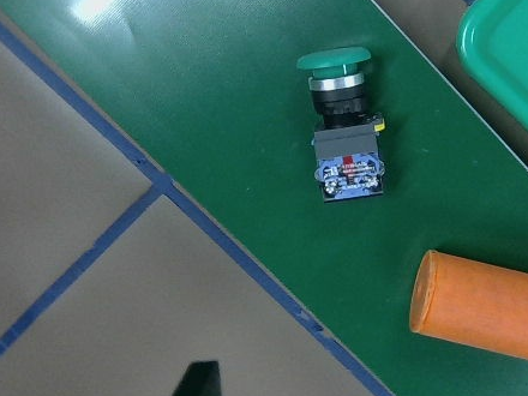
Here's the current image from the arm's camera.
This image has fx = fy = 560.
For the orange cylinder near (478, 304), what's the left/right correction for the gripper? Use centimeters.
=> Right: 5.9 cm.
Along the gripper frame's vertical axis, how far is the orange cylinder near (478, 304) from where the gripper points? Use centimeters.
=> Down: 3.0 cm.
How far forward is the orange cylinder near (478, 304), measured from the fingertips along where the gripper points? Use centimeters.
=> Around 13.8 cm.
